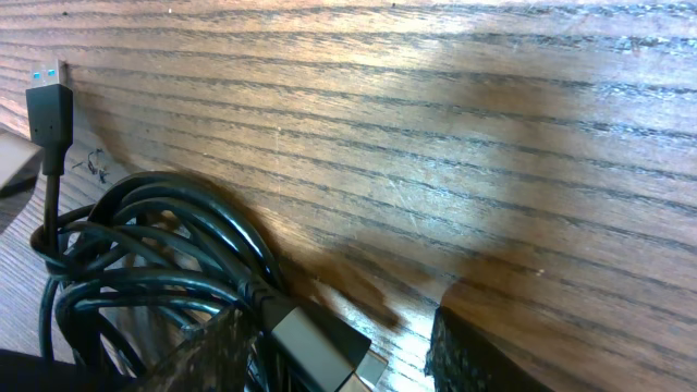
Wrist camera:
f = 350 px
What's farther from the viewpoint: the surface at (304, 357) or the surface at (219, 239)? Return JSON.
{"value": "surface at (219, 239)"}
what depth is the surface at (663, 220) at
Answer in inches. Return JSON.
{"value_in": 2.9}
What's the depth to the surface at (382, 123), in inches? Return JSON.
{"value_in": 3.8}
